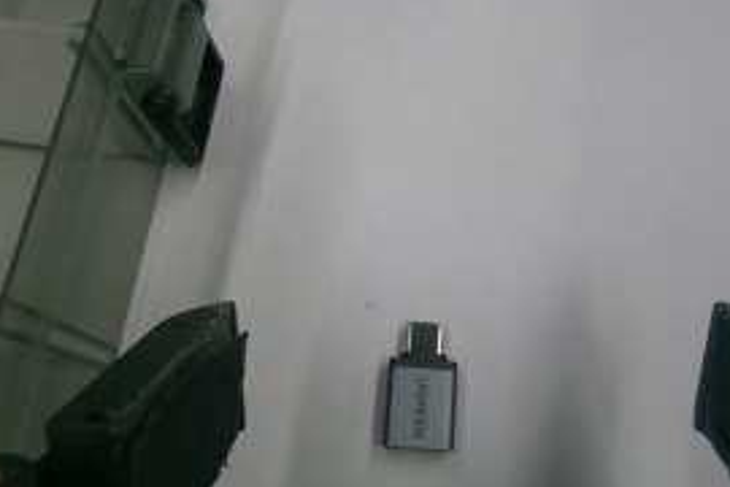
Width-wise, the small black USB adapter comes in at 0.5 in.
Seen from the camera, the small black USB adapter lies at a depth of 4.8 in.
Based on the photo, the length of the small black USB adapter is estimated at 1.0 in.
